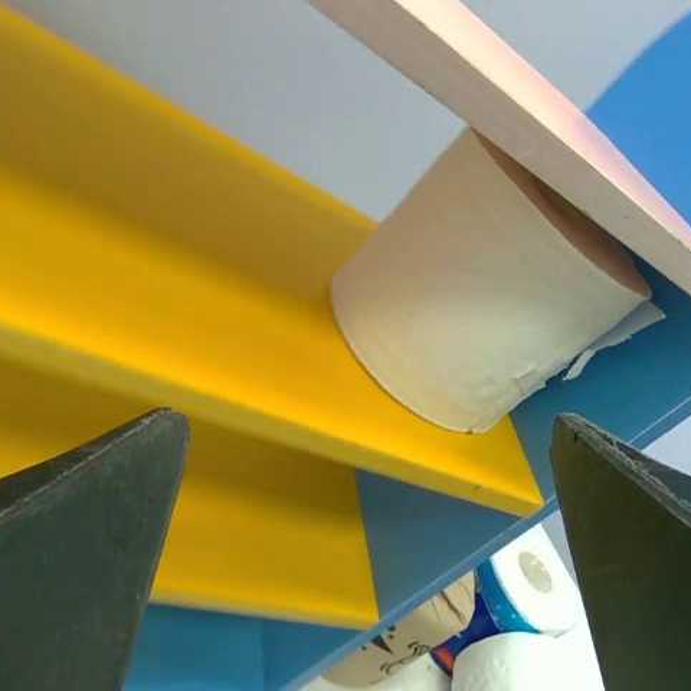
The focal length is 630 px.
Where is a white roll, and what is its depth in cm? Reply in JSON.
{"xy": [490, 281], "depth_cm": 24.5}
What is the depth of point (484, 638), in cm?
52.3
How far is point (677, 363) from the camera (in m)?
0.271
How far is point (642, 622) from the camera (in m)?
0.094
